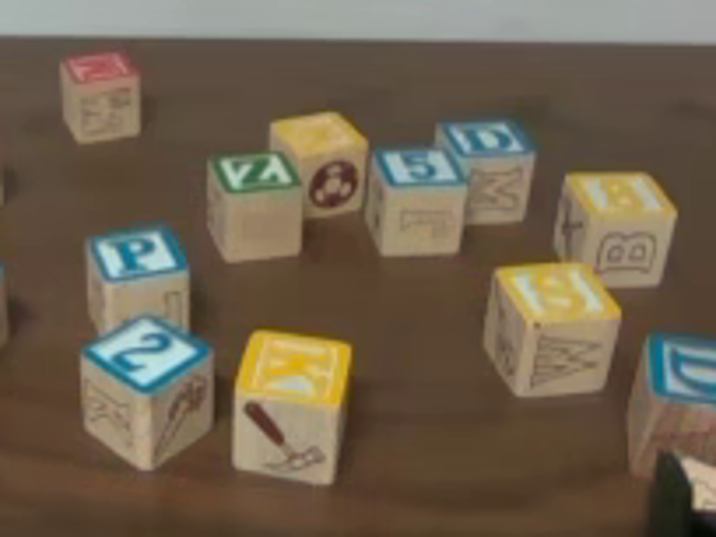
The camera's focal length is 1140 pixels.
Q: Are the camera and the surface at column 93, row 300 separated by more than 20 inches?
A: no
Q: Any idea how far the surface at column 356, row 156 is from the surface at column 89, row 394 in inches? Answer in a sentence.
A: A straight line from the surface at column 356, row 156 to the surface at column 89, row 394 would be 6.3 inches long.
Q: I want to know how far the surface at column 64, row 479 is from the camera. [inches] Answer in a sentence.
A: The camera is separated from the surface at column 64, row 479 by 13.1 inches.
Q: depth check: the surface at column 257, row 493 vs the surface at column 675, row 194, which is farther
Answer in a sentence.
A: Checking the surface at column 257, row 493 against the surface at column 675, row 194, the farther from the camera turns out to be the surface at column 675, row 194.
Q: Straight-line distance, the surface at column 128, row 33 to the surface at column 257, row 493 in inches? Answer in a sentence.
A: A string stretched from the surface at column 128, row 33 to the surface at column 257, row 493 would measure 13.6 inches.
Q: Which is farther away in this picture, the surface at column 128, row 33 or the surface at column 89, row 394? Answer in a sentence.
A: Comparing the surface at column 89, row 394 and the surface at column 128, row 33, the more distant object is the surface at column 128, row 33.
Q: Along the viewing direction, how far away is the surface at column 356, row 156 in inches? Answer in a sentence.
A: In camera coordinates, the surface at column 356, row 156 has a depth of 17.8 inches.
